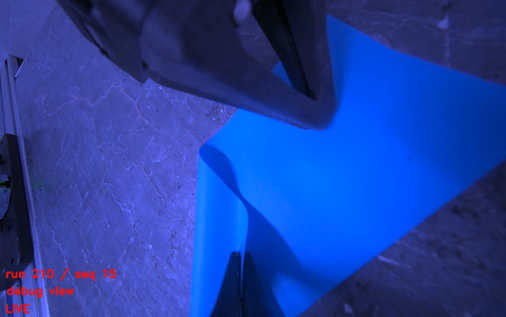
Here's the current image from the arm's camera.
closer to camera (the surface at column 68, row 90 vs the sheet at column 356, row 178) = the sheet at column 356, row 178
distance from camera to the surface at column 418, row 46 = 8.2 cm
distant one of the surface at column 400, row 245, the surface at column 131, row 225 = the surface at column 131, row 225
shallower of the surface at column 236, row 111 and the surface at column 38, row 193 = the surface at column 236, row 111
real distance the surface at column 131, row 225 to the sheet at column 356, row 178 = 15.5 cm
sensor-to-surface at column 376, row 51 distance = 8.7 cm
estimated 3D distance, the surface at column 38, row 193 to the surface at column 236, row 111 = 26.9 cm
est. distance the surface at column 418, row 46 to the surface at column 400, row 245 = 8.4 cm
